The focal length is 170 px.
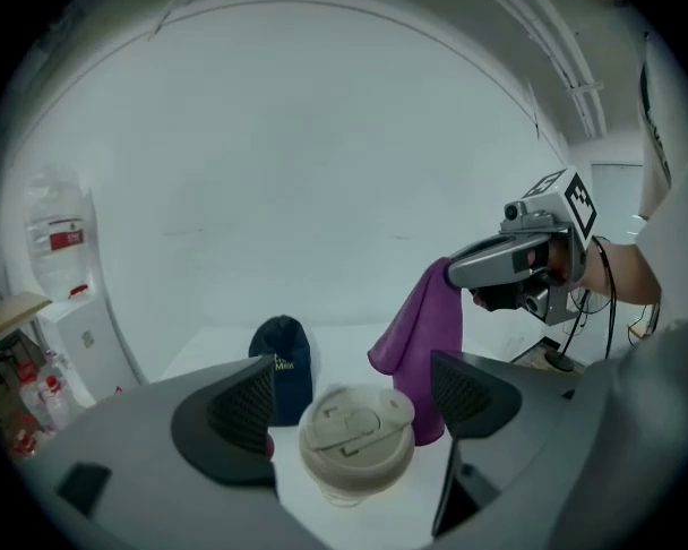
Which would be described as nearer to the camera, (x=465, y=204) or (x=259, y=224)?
(x=259, y=224)

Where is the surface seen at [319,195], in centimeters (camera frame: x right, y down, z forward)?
(-7.6, -24.6, 49.6)

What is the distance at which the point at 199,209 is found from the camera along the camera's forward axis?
42.5 cm

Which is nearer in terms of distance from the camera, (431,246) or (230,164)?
(230,164)

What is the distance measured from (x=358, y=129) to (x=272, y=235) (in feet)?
1.463

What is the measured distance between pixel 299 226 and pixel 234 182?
244 mm

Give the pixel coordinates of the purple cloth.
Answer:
(422, 340)

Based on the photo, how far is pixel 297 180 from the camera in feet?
1.543

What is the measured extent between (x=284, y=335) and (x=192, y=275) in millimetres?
401

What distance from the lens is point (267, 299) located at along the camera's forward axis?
53.9 cm

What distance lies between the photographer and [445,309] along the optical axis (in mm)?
144

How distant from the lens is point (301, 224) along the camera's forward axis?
1.664ft

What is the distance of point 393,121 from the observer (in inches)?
18.41

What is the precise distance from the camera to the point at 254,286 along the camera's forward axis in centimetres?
52.1

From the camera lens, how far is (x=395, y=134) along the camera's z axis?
1.583ft

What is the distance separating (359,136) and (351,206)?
0.242 metres

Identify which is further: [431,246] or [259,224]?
[431,246]

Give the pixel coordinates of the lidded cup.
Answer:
(355,431)

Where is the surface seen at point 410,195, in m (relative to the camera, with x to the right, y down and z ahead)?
(0.234, -0.285, 0.549)
